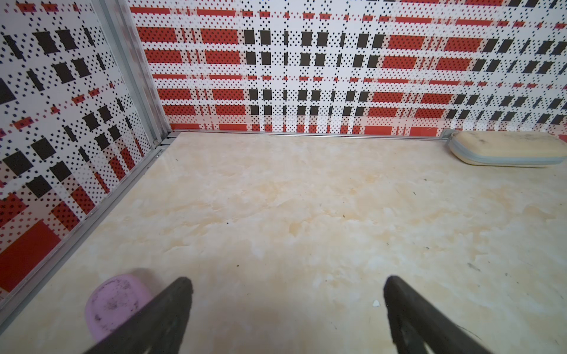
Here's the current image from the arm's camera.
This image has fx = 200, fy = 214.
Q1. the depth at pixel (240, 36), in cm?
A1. Roughly 37.7 centimetres.

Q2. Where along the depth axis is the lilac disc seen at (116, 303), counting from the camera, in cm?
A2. It's roughly 16.0 centimetres from the lens.

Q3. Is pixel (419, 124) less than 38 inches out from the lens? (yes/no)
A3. Yes.

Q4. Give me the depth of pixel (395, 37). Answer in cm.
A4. 38.6 centimetres.

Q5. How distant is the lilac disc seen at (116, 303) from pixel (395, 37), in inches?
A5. Approximately 21.3 inches.

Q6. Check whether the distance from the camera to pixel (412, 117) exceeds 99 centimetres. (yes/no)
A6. No.

